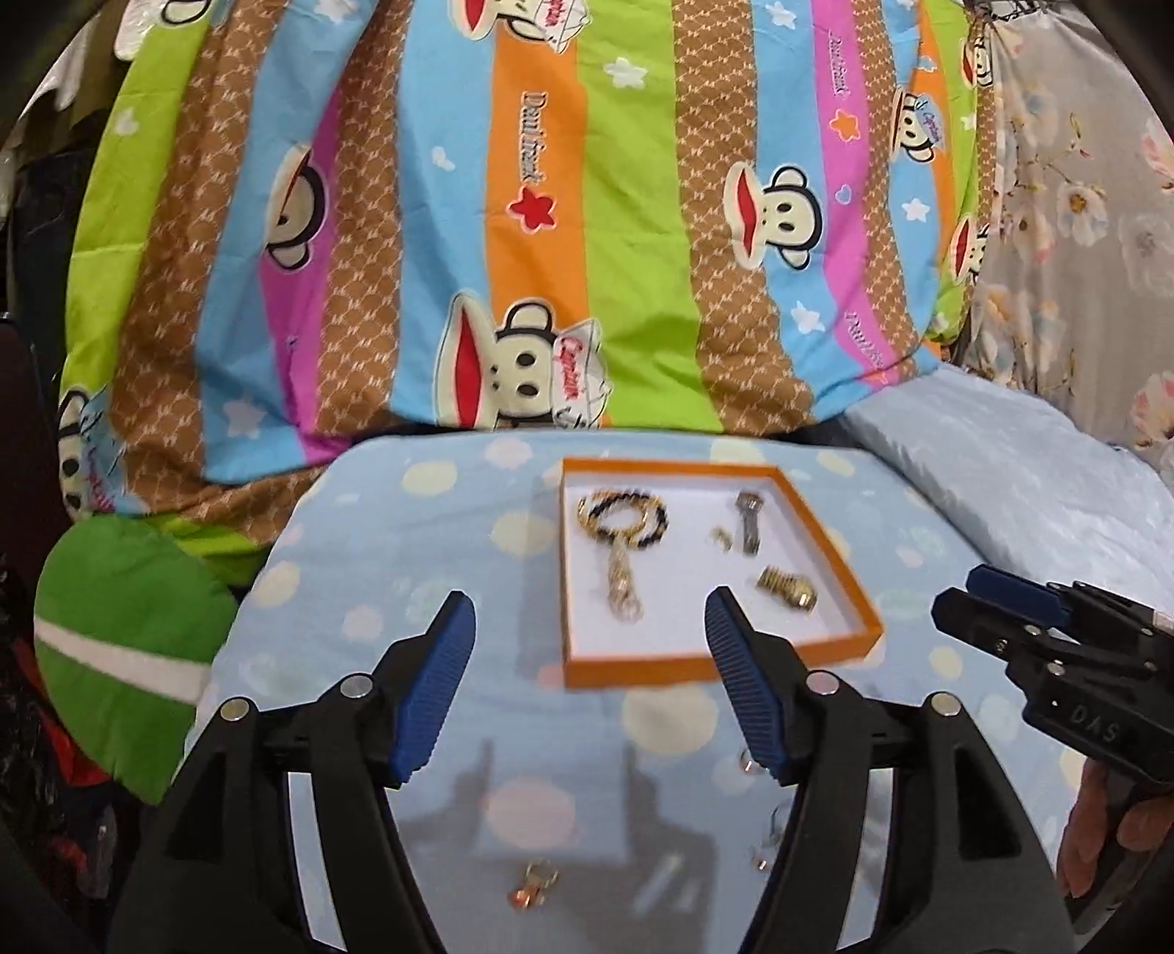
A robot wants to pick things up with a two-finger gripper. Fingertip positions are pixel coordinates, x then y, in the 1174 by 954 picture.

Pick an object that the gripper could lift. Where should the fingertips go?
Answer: [[786, 563], [787, 627]]

